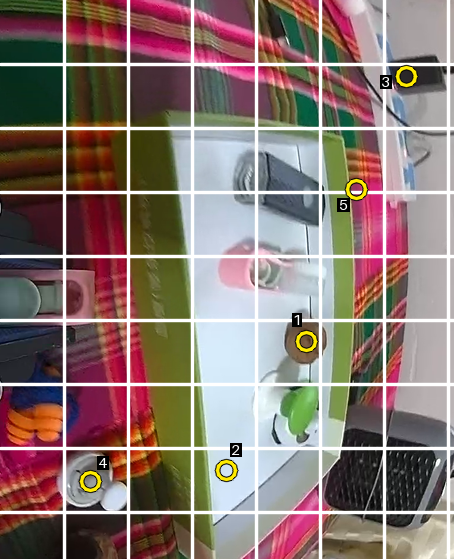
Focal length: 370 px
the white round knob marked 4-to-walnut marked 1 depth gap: 10.6 centimeters
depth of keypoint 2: 21.0 centimeters
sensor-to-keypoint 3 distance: 34.7 centimeters
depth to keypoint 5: 32.0 centimeters
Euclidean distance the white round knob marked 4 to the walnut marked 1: 15.2 centimeters
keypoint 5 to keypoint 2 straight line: 25.9 centimeters
